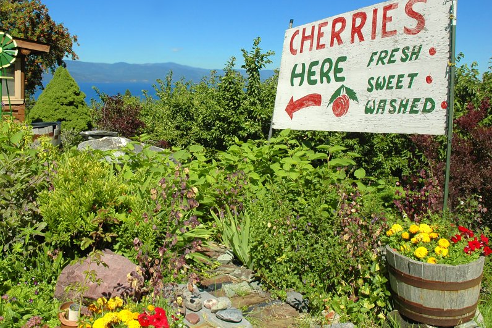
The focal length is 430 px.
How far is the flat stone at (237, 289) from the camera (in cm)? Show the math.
Endpoints: (223, 291), (251, 287)
Real span ≈ 24.5 cm
Apparent span = √((251 − 223)² + (291 − 287)²) = 28 px
Depth = focal length × real span ÷ apparent span = 430 × 24.5 ÷ 28 = 376.2 cm
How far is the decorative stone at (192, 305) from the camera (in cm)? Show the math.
Endpoints: (183, 304), (202, 304)
Real span ≈ 15.1 cm
Apparent span = 202 − 183 = 19 px
Depth = focal length × real span ÷ apparent span = 430 × 15.1 ÷ 19 = 341.7 cm
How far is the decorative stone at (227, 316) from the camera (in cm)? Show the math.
Endpoints: (215, 314), (243, 316)
Real span ≈ 21.3 cm
Apparent span = √((243 − 215)² + (316 − 314)²) = 28 px
Depth = focal length × real span ÷ apparent span = 430 × 21.3 ÷ 28 = 327.1 cm
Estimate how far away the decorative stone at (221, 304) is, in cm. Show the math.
Endpoints: (210, 309), (231, 303)
Real span ≈ 17.6 cm
Apparent span = √((231 − 210)² + (309 − 303)²) = 22 px
Depth = focal length × real span ÷ apparent span = 430 × 17.6 ÷ 22 = 344.0 cm
